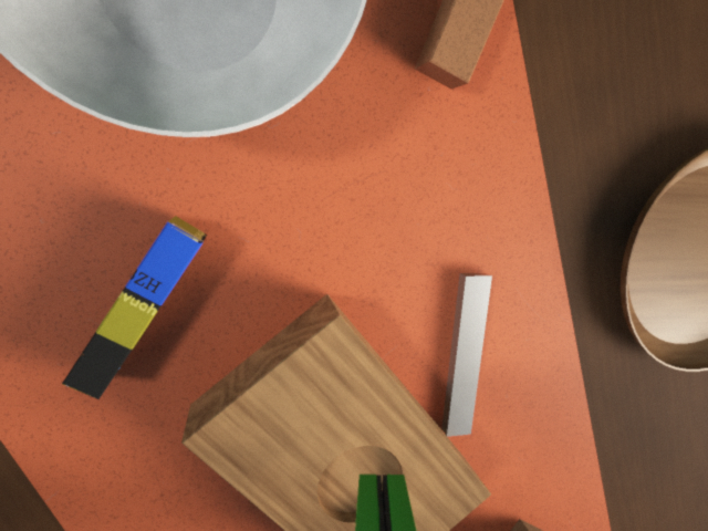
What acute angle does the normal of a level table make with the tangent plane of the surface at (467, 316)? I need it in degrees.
88°.

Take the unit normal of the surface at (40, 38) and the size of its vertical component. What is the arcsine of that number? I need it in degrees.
29°.

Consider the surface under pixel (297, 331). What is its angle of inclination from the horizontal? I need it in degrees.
90°.

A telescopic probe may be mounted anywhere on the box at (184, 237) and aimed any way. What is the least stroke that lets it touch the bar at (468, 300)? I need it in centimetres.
14 centimeters.

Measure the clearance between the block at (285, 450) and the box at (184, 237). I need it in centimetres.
4 centimeters.

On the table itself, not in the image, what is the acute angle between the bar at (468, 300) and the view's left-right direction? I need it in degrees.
87°.

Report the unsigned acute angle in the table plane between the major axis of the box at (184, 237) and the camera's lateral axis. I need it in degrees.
54°.

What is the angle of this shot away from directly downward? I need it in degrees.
19°.

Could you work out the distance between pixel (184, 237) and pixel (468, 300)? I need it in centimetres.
16 centimeters.

